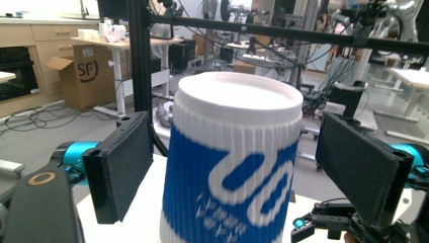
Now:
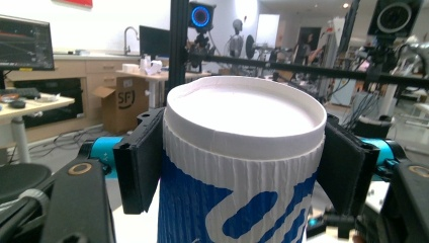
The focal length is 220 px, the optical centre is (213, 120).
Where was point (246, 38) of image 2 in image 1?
[220, 0]
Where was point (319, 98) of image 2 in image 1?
[298, 65]
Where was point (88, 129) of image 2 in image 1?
[47, 106]
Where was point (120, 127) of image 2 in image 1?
[85, 102]
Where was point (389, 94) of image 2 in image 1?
[364, 59]
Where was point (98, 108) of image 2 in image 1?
[56, 82]
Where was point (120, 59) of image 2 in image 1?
[77, 23]
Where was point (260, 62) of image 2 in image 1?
[235, 25]
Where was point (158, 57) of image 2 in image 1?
[122, 21]
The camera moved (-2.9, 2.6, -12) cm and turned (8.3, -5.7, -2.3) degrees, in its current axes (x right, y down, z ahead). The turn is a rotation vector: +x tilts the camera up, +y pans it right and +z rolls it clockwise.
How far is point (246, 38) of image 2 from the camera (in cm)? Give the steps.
Match in image 1: (220, 0)
Lens distortion: small
With the camera's turn undone = (220, 0) rotated by (-8.3, 5.7, 2.3) degrees = (245, 39)
Disparity in x = 245 - 246 = -1 px, too small to triangulate
Depth: about 410.1 cm
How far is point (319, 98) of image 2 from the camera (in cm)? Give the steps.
Match in image 1: (298, 65)
Lens distortion: small
With the camera's turn undone = (298, 65) rotated by (-8.3, 5.7, 2.3) degrees = (323, 100)
Disparity in x = 323 - 319 = 4 px, too small to triangulate
Depth: about 157.7 cm
